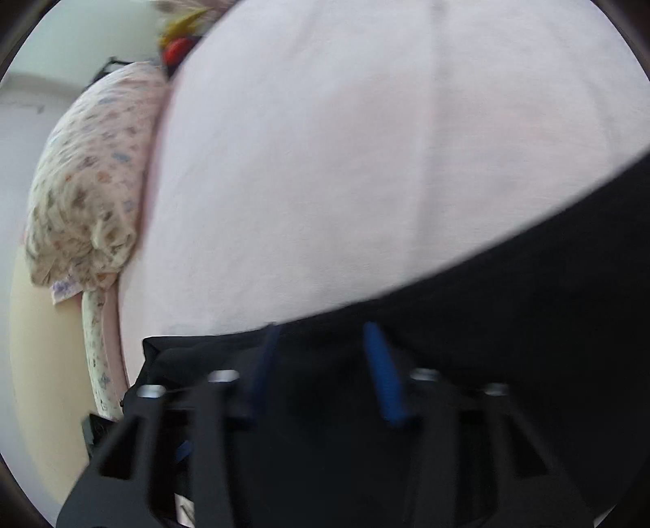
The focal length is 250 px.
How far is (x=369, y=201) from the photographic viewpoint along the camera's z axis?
0.424 feet

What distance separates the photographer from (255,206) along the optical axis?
0.185m

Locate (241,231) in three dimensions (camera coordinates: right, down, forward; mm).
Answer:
(-66, -26, 192)

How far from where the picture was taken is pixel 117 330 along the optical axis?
0.500 meters

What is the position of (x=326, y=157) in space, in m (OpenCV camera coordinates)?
(0.001, -0.068, 0.149)

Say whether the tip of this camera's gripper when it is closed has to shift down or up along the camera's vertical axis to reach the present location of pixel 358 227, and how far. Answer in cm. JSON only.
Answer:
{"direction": "up", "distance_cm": 5.6}

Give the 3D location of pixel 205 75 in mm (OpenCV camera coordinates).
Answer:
(-223, -356, 331)

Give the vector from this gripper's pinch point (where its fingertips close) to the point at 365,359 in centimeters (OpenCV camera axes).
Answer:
(1.9, 0.9, -1.5)

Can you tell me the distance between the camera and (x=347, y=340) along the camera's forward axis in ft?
0.396

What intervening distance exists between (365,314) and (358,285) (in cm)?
1.6

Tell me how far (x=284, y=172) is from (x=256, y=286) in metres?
0.085

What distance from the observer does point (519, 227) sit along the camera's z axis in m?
0.083

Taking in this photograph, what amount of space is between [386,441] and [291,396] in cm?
6.1

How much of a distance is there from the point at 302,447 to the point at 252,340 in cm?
8.2

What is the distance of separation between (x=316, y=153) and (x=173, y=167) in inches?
11.67

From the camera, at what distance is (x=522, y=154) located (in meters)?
0.081

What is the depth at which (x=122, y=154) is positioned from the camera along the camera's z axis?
345 mm

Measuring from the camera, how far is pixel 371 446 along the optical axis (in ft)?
0.339

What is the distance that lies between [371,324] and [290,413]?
78 millimetres

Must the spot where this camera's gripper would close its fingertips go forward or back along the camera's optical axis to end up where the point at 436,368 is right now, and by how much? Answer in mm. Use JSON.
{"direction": "back", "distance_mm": 36}

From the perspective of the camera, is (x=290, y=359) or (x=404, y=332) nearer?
(x=404, y=332)

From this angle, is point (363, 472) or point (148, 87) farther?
point (148, 87)

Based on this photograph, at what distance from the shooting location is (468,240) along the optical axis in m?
0.098

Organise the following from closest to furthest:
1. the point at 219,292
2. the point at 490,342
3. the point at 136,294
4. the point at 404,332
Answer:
the point at 490,342, the point at 404,332, the point at 219,292, the point at 136,294

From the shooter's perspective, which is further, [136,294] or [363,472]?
[136,294]

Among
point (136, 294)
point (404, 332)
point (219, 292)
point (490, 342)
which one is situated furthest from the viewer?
point (136, 294)

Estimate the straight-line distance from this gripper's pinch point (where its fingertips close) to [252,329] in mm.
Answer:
69
